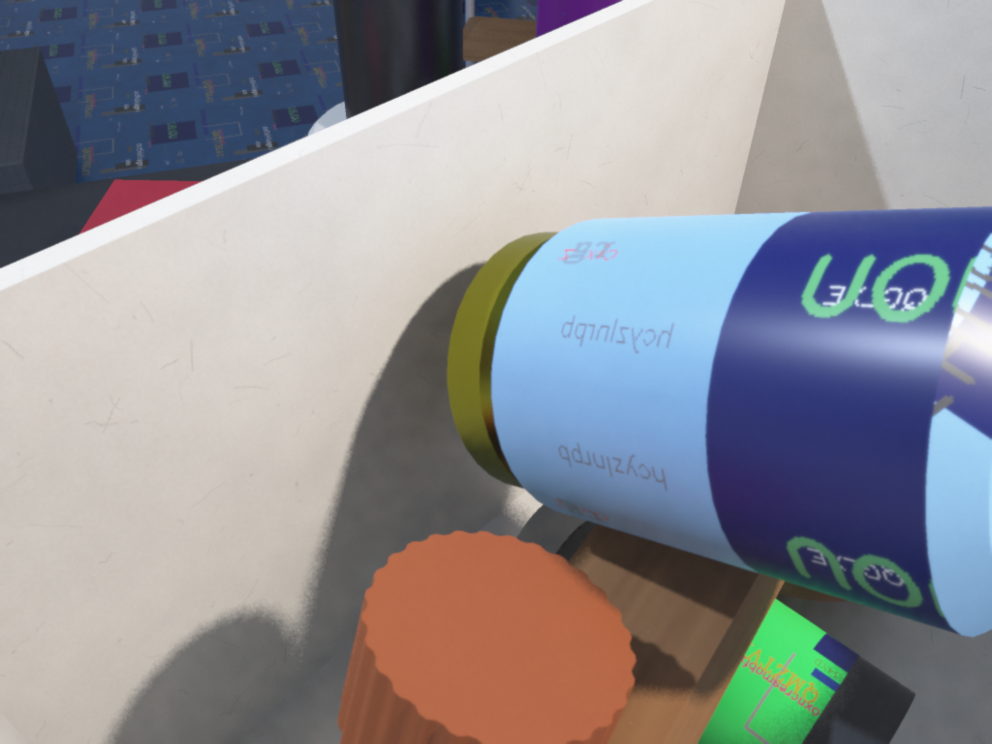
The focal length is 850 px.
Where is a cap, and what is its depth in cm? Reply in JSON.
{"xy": [484, 649], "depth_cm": 14.2}
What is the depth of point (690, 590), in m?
0.190
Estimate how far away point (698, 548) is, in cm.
16.1
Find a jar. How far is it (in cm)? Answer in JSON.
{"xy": [753, 393], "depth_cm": 13.5}
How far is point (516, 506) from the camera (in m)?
0.311
